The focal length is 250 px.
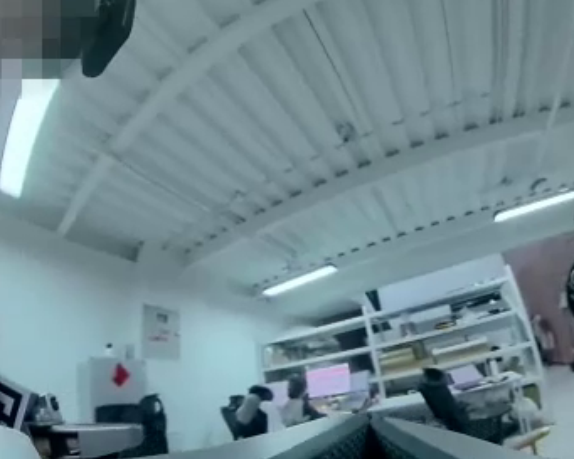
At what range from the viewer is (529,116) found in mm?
2044

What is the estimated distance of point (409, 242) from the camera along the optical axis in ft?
14.395

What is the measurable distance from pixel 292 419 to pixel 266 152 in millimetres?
3033

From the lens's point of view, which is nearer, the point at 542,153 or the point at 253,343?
the point at 542,153

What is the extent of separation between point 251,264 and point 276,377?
96.48 inches

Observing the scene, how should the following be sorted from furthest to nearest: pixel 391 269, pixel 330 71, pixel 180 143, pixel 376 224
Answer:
pixel 391 269 > pixel 376 224 > pixel 180 143 > pixel 330 71

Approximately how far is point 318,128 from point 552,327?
7.617 meters

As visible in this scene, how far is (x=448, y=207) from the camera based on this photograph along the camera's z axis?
12.282ft

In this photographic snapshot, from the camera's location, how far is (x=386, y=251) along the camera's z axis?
4602 millimetres

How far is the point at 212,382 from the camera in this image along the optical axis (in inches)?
153.25

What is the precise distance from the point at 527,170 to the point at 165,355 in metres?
6.124

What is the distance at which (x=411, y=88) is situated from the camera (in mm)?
2150

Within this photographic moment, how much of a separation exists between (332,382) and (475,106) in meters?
4.293

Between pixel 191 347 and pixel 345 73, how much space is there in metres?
4.205

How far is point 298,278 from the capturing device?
446.0 centimetres

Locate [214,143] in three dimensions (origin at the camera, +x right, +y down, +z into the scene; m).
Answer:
(-0.757, -0.891, 2.754)

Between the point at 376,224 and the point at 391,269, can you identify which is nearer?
the point at 376,224

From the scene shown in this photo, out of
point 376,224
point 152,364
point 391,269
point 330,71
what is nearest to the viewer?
point 330,71

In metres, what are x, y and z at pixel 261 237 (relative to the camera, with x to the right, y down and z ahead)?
(-0.415, 0.132, 4.298)

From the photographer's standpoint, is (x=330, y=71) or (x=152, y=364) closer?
(x=330, y=71)

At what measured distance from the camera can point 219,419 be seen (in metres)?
3.619

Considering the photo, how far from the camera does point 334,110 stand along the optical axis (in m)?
2.441

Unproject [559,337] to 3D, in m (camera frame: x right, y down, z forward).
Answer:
(7.077, 2.463, 3.757)
